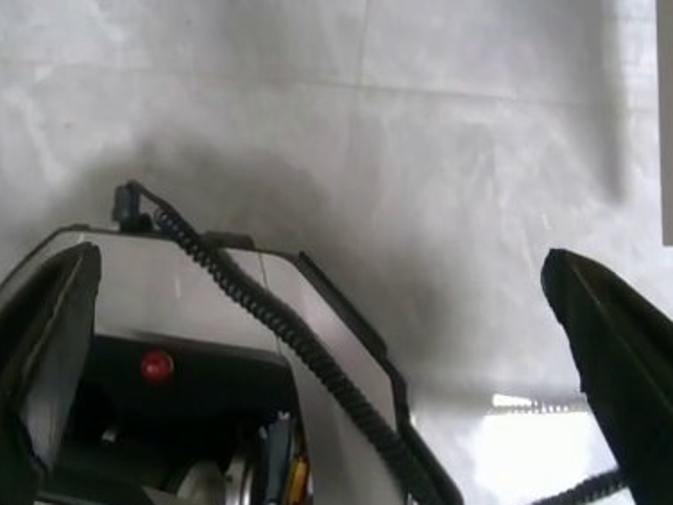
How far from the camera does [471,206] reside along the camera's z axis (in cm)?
72.3

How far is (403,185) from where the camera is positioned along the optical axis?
731 mm

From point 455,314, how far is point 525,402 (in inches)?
5.25

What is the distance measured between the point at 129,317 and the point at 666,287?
594 millimetres

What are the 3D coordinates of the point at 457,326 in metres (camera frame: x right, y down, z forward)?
(0.145, 0.092, 0.728)

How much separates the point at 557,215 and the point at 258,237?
361mm

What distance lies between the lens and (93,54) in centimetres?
77.7

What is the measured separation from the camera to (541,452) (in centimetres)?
71.6

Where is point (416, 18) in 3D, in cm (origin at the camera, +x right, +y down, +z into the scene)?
(9.4, -28.1, 72.9)

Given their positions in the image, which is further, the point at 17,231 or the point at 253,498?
the point at 17,231

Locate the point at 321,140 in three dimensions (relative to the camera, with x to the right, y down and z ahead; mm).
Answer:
(-21, -140, 743)

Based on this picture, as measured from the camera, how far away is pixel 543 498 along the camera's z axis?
71.7 centimetres

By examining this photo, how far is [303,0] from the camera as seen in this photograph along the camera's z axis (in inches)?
29.35

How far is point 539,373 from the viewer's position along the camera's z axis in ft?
2.356

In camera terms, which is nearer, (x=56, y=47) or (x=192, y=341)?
(x=192, y=341)

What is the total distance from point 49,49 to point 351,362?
619 millimetres

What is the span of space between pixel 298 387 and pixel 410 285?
10.65 inches

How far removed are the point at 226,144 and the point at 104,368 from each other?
1.137 feet

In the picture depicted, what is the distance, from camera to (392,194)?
2.403 ft

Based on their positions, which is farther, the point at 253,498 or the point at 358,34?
the point at 358,34

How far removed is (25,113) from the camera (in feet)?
2.568
